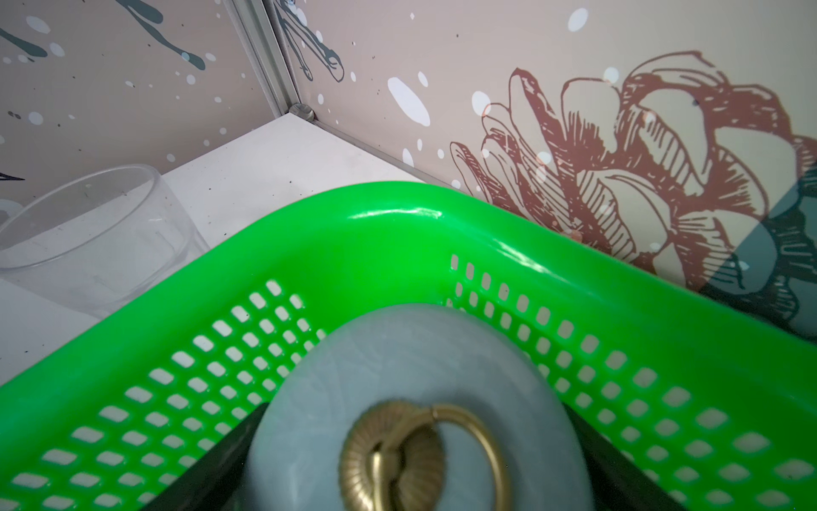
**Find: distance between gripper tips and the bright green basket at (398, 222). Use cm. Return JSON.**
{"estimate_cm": 6.5}

